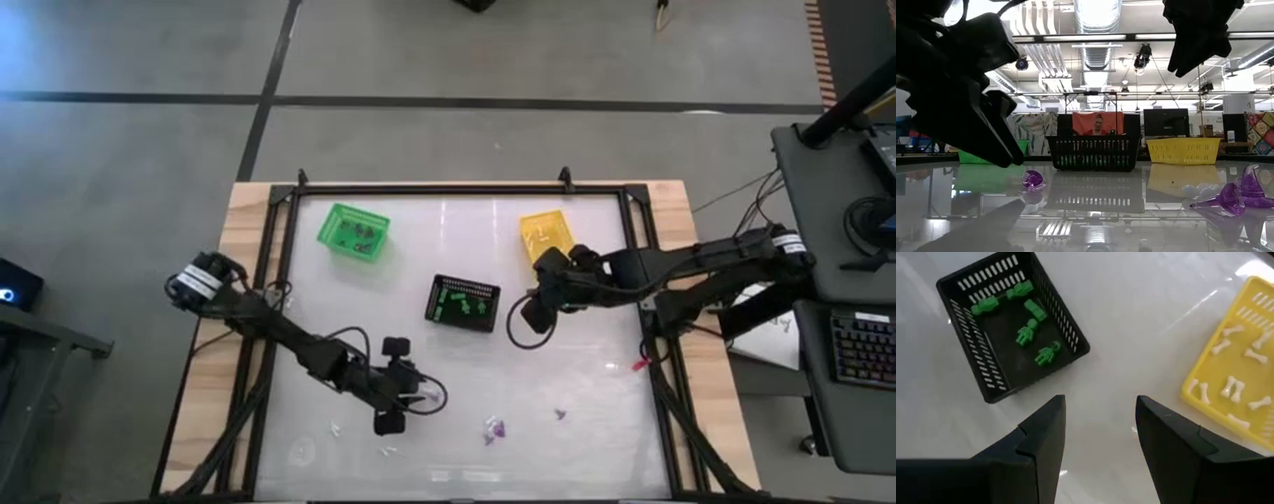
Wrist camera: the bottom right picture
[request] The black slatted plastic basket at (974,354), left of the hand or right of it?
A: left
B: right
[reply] A
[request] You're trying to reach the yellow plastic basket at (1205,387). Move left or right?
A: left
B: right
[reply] B
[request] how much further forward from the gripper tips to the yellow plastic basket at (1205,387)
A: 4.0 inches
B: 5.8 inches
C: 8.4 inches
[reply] B
